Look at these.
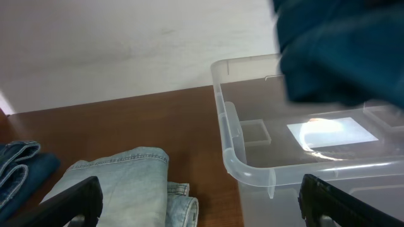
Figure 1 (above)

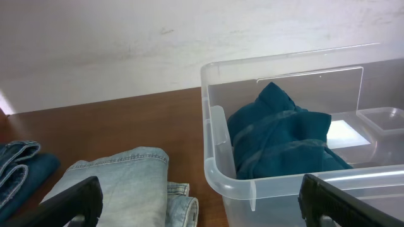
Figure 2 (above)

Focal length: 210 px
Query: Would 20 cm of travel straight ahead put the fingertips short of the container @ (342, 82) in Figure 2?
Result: yes
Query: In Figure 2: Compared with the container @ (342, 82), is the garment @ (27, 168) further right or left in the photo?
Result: left
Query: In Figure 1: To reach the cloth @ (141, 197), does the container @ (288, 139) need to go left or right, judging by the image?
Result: left
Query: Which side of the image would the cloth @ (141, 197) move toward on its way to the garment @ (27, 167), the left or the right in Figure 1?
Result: left
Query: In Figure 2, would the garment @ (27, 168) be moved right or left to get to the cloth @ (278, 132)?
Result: right
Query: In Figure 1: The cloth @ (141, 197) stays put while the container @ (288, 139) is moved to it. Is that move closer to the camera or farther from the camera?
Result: closer
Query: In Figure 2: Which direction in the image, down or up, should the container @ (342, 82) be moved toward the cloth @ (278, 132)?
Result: down
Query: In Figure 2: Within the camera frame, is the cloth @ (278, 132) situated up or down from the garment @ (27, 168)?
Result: up
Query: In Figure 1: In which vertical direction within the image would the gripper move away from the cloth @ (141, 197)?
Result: up
